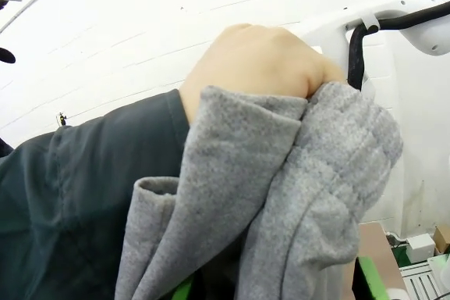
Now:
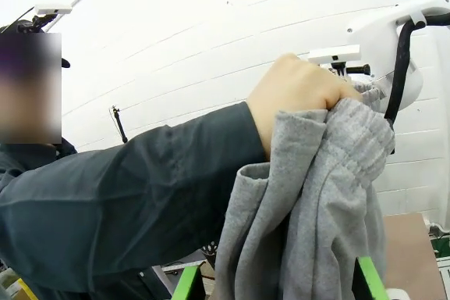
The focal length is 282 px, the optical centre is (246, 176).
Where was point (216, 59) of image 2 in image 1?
[167, 66]
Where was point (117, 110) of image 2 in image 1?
[64, 117]
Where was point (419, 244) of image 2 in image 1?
[382, 254]
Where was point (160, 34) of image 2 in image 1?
[112, 39]
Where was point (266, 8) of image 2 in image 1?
[221, 15]
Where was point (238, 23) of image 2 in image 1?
[192, 29]
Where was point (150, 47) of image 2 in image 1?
[102, 52]
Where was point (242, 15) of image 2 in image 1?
[197, 21]
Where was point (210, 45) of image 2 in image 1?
[163, 52]
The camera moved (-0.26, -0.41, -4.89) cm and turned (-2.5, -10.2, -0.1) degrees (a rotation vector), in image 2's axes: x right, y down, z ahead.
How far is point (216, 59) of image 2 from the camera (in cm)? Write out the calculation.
Same point in image 1: (167, 66)
Lens distortion: too large to triangulate
Depth by eye ≈ 167.8 cm
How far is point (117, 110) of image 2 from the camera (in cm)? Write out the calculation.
Same point in image 1: (64, 117)
Lens distortion: too large to triangulate
Depth by eye ≈ 173.4 cm
